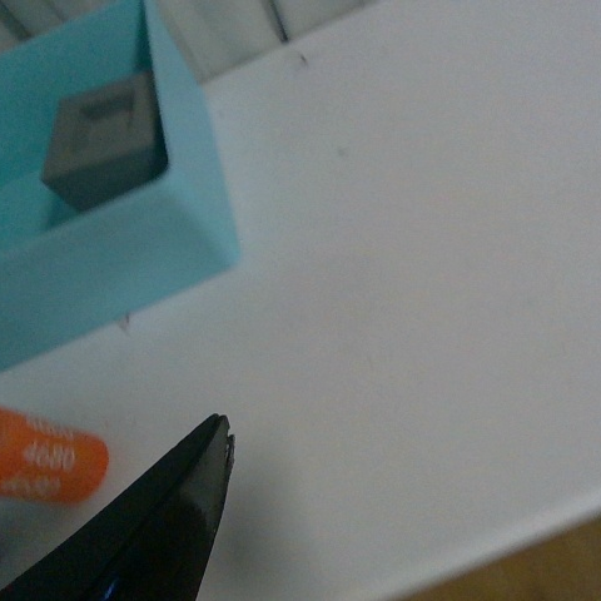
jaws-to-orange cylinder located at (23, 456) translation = left 20.0 centimeters, then down 13.9 centimeters, then forward 11.9 centimeters
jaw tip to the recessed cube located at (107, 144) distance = 35.3 centimeters
